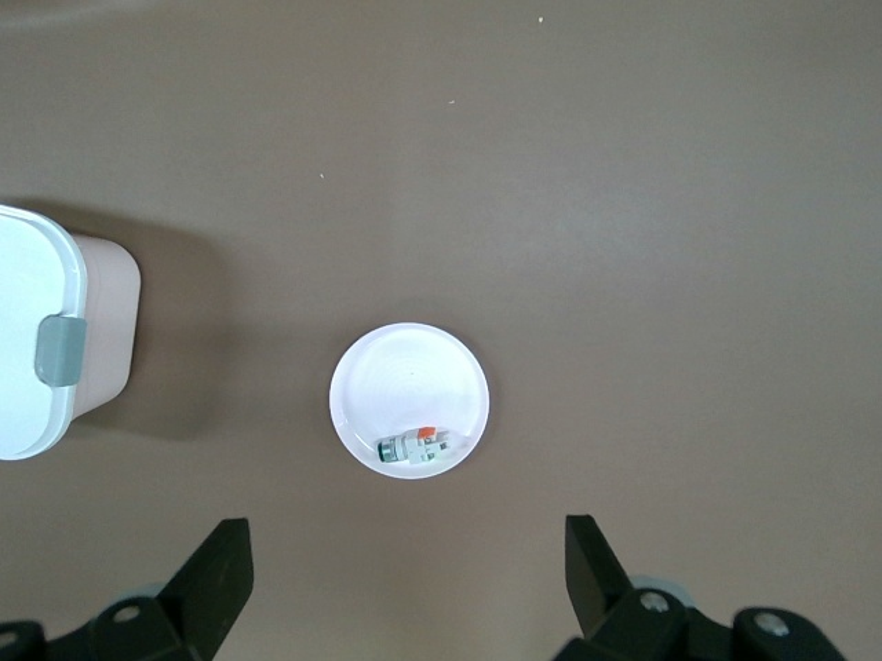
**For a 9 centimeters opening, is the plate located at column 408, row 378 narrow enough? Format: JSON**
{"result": false}

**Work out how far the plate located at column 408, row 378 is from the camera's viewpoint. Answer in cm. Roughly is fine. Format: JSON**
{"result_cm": 62}

